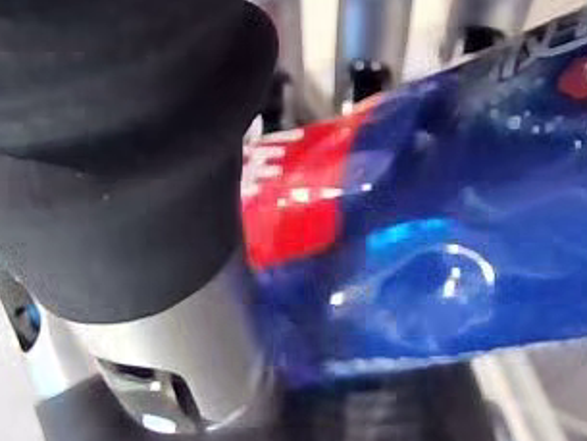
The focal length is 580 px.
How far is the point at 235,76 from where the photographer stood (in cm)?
6.3

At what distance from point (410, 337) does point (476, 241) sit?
2.0 cm

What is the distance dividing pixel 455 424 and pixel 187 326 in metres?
0.074

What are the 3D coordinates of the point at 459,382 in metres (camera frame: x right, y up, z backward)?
(0.038, -0.036, -0.132)

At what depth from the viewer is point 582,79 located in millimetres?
87

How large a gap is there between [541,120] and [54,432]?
0.115 m

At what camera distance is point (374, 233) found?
100mm

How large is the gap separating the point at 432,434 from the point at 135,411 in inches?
2.46

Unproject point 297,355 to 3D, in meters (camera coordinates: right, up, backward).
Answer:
(0.001, -0.025, -0.111)

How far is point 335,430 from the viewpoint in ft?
0.430

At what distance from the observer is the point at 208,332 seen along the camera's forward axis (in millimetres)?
88

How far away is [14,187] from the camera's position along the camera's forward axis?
0.201 feet

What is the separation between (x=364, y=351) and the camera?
0.101m

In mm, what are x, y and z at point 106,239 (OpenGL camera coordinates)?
(-22, -2, -69)

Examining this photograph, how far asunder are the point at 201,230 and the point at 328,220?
3.2cm

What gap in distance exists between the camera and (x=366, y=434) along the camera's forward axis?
0.425 ft

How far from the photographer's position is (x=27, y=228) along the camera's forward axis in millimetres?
66
